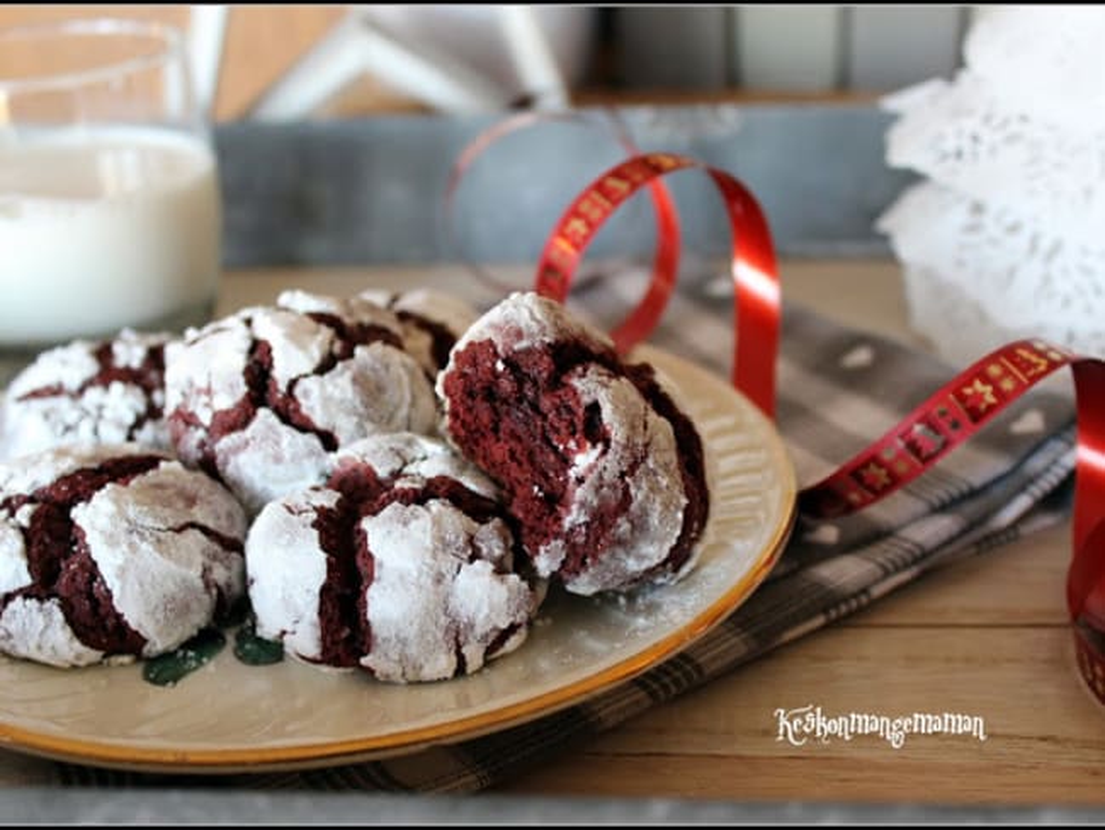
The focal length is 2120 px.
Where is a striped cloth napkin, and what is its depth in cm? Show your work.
Position in the image: (811, 562)
Opposite edges: (63, 783), (1041, 392)
Span in the image = √((1041 - 63)² + (783 - 392)²) = 1053 px
Physical span ≈ 20.0 cm
Distance from the camera = focal length × physical span / span in the image = 2120 × 20.0 / 1053 = 40.3 cm
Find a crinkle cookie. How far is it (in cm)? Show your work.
Position in the image: (577, 446)
Opposite edges: (478, 320), (675, 575)
Span in the image = √((675 - 478)² + (575 - 320)²) = 322 px
Physical span ≈ 5.3 cm
Distance from the camera = focal length × physical span / span in the image = 2120 × 5.3 / 322 = 34.9 cm
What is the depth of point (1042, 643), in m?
0.373
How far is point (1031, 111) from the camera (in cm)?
43.3
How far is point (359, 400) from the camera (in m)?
0.366
